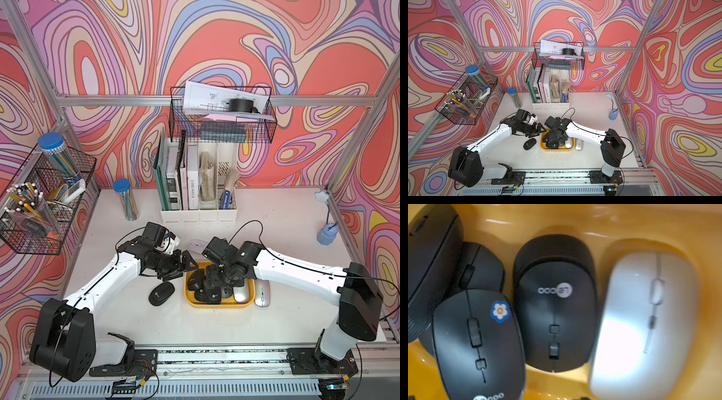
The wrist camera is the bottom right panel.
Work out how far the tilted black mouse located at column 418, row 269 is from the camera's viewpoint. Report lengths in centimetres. 11.9 centimetres
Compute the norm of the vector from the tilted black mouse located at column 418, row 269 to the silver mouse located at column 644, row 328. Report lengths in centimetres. 15.1 centimetres
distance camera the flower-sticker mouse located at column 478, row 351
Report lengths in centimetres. 13.6 centimetres
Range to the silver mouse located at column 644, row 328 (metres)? 0.168 metres
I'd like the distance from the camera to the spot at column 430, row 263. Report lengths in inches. 4.8 inches
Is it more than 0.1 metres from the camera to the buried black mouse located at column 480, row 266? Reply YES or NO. YES
